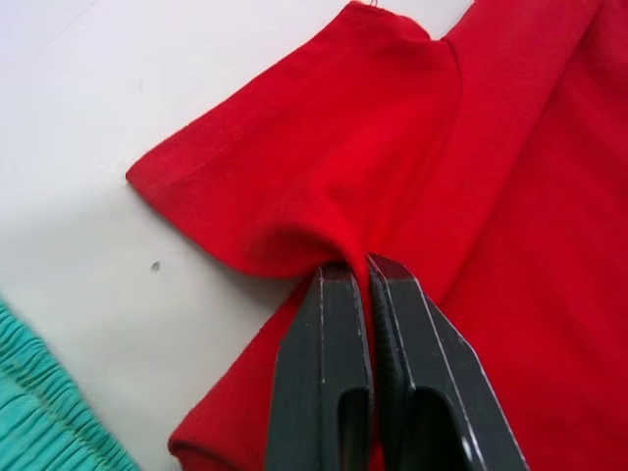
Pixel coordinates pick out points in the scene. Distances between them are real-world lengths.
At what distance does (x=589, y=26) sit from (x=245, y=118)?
0.502ft

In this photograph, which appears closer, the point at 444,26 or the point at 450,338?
the point at 450,338

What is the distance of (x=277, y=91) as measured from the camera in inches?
5.19

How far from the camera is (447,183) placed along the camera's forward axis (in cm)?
11.4

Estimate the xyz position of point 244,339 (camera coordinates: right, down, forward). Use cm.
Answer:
(-1.8, 2.8, 10.2)

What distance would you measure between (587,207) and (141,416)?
0.467 feet

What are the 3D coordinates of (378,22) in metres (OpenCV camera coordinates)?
(0.025, -0.083, 0.150)

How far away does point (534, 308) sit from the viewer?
0.337 feet

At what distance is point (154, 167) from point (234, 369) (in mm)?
69

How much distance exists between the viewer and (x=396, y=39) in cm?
14.4

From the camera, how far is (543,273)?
0.357 ft

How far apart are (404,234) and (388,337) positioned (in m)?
0.044

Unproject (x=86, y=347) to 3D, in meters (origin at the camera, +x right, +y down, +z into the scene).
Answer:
(-0.058, 0.029, 0.098)

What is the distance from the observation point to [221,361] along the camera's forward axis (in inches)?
3.90

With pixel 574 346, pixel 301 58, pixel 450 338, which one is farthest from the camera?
pixel 301 58

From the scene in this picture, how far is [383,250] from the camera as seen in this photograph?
0.099 metres

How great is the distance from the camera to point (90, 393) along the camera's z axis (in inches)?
3.63

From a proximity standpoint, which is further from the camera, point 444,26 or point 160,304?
point 444,26

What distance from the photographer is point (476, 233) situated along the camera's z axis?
10.8cm

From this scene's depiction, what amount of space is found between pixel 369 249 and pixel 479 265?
38mm

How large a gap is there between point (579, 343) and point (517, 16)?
130mm

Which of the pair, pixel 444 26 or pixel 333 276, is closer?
pixel 333 276

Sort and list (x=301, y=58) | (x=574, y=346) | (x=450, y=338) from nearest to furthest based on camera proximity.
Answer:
(x=450, y=338)
(x=574, y=346)
(x=301, y=58)
